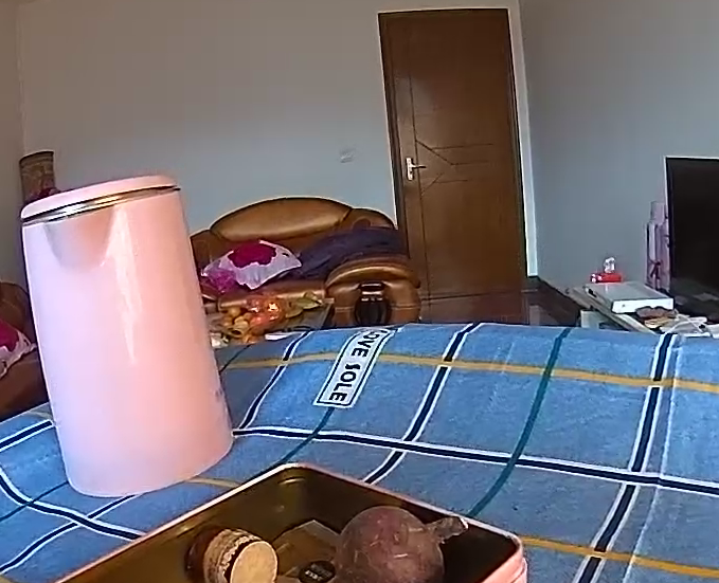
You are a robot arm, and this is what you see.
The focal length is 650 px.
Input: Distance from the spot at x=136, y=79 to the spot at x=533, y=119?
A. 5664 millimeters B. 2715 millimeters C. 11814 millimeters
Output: B
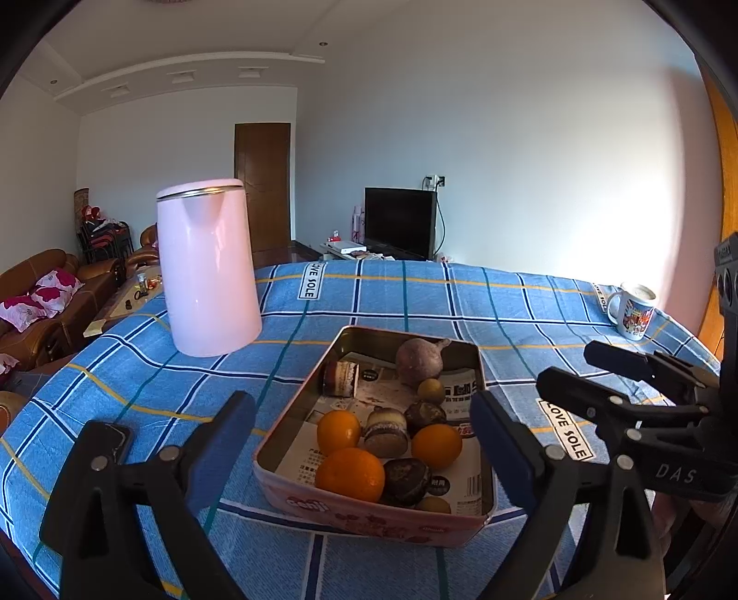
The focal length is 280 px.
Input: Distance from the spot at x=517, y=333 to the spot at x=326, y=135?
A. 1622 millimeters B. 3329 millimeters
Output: B
